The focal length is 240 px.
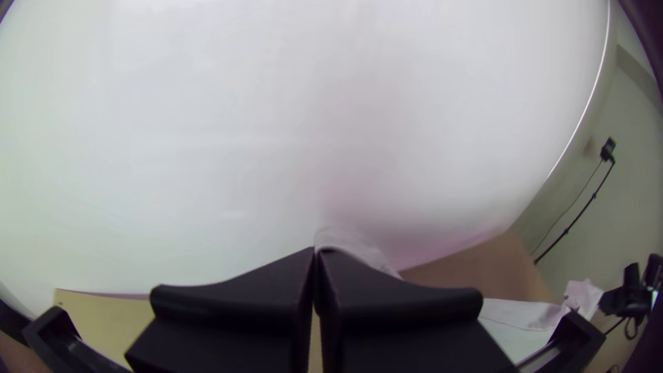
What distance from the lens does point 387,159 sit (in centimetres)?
23.9

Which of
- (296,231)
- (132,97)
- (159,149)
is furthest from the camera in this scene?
(296,231)

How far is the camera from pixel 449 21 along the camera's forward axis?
15.2 centimetres

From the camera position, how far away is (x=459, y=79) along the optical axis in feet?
0.654

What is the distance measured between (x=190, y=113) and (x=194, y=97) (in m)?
0.012

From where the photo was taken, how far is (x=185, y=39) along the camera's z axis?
0.113m

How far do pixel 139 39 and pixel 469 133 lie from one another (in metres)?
0.354

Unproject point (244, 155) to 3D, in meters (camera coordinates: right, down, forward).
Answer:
(-0.057, -0.027, 0.184)

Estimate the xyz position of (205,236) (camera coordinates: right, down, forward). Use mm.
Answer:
(-115, 49, 226)

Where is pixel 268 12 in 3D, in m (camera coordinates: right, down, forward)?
(-0.030, -0.113, 0.119)

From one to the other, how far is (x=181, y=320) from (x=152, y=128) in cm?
15.7

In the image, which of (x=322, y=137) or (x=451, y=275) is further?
(x=451, y=275)

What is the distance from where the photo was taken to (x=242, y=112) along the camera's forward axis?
160 millimetres

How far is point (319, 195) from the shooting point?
0.786 feet

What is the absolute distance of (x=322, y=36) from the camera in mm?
140

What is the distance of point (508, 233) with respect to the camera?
1.979 ft

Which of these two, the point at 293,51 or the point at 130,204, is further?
the point at 130,204

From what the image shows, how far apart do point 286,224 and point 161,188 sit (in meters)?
0.133

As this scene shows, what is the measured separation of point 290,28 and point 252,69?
38 millimetres

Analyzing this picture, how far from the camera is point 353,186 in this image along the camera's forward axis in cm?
24.8

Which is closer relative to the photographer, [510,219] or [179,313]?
[179,313]

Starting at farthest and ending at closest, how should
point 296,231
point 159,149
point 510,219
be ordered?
point 510,219, point 296,231, point 159,149

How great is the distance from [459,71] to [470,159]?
150 mm
